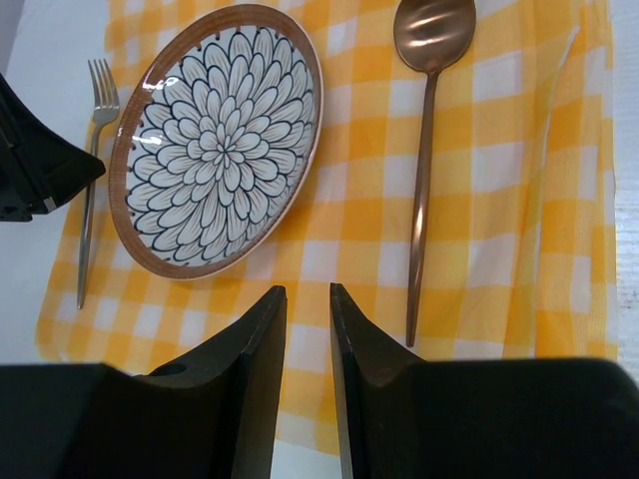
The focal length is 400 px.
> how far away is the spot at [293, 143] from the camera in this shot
Looks like 27.1 centimeters.
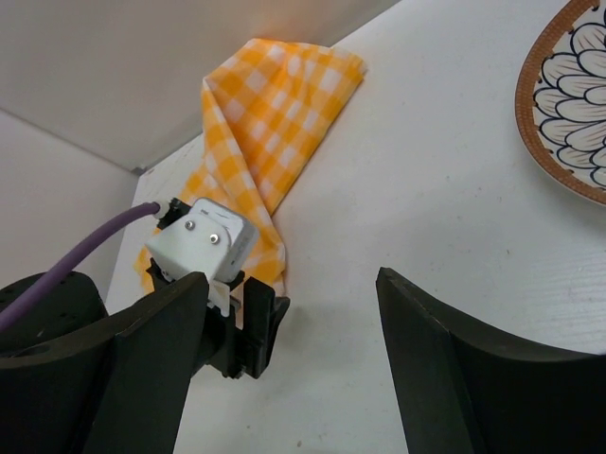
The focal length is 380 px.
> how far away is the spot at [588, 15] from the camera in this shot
Looks like 26.3 centimeters.
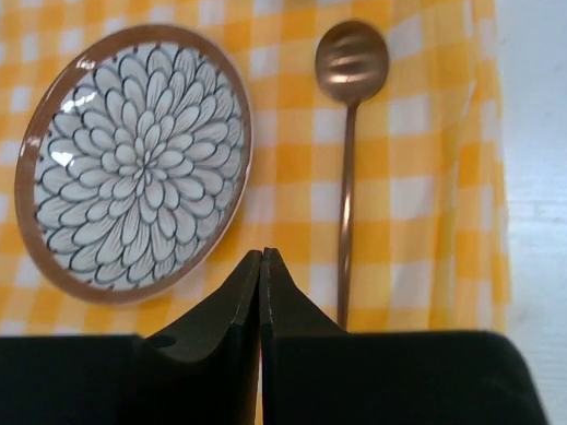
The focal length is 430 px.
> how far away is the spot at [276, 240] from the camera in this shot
Looks like 28.0 centimeters.
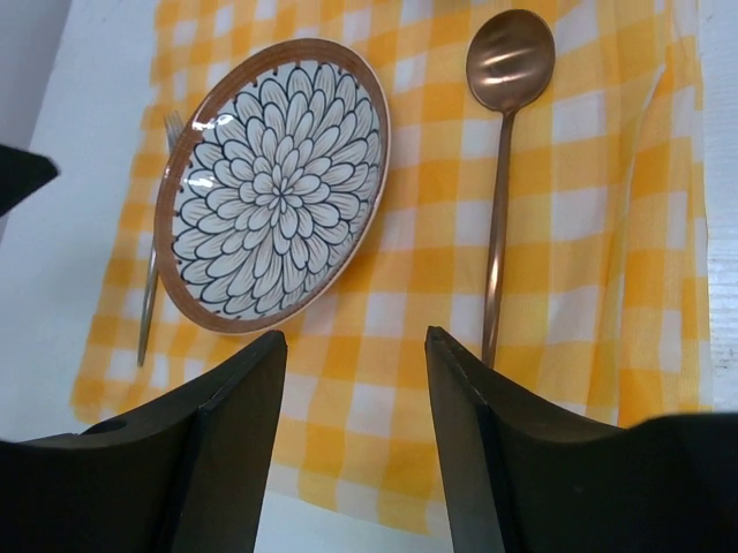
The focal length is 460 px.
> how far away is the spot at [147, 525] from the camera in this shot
Looks like 6.2 centimeters.
